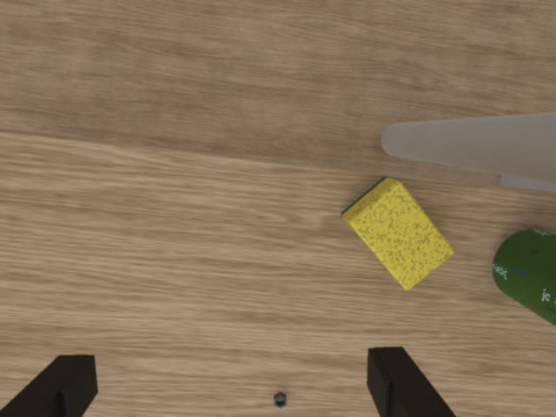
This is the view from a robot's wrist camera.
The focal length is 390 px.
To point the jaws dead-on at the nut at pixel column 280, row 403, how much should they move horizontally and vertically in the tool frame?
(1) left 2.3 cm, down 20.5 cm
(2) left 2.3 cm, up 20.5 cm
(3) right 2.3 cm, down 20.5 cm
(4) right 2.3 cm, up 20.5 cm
3
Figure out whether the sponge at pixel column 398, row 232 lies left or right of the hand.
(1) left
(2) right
2
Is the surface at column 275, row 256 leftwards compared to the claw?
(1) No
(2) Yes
1
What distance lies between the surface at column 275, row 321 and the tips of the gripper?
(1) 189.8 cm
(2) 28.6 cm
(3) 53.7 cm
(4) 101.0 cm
2
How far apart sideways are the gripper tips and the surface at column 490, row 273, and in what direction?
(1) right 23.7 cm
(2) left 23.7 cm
1
